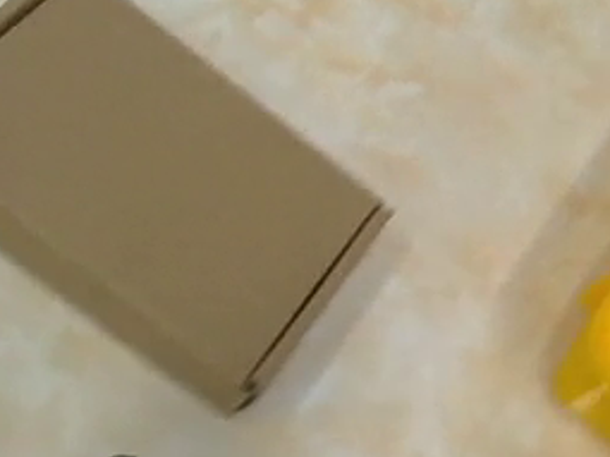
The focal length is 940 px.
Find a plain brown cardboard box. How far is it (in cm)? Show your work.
Location: (75, 132)
Edge pixels: (47, 284), (215, 68)
Size in pixels = √((215 − 47)² + (284 − 68)²) = 274 px
True size ≈ 8.6 cm
Depth = focal length × true size ÷ size in pixels = 940 × 8.6 ÷ 274 = 29.5 cm
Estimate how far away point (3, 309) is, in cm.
28.1
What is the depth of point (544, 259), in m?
0.37
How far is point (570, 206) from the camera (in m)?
0.38
